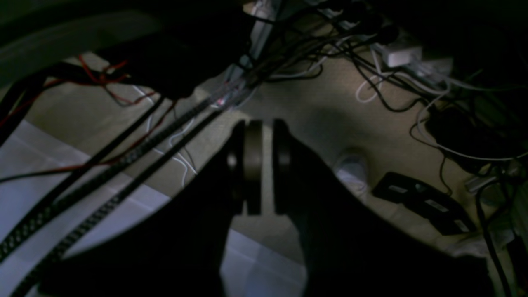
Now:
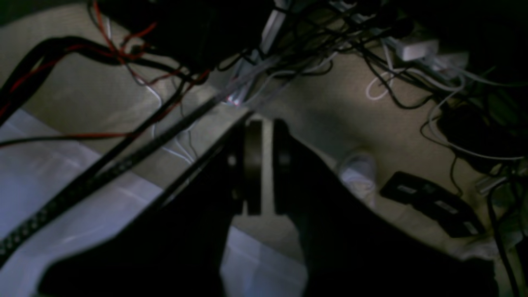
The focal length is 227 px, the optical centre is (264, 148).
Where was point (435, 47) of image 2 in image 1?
[419, 54]
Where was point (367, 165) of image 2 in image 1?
[358, 166]
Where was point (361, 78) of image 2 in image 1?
[351, 82]
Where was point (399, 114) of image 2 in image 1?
[389, 116]
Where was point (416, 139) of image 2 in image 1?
[406, 140]
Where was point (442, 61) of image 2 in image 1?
[426, 68]
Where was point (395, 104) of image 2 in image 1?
[384, 106]
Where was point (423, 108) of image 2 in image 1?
[412, 111]
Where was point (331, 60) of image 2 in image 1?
[320, 64]
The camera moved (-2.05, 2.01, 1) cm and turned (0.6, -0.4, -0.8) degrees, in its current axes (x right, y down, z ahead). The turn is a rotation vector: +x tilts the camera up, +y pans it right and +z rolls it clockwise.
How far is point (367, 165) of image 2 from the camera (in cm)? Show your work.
In image 1: (358, 166)
Lens distortion: small
Without the rotation = (358, 166) rotated by (-0.6, 0.4, 0.8) degrees = (360, 170)
Shift in x = 360 − 367 = -7 px, too small to triangulate
Depth ≈ 82.8 cm
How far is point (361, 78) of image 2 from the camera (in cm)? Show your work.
In image 1: (351, 82)
Lens distortion: small
Without the rotation = (351, 82) rotated by (-0.6, 0.4, 0.8) degrees = (353, 86)
Shift in x = 353 − 361 = -8 px, too small to triangulate
Depth ≈ 71.4 cm
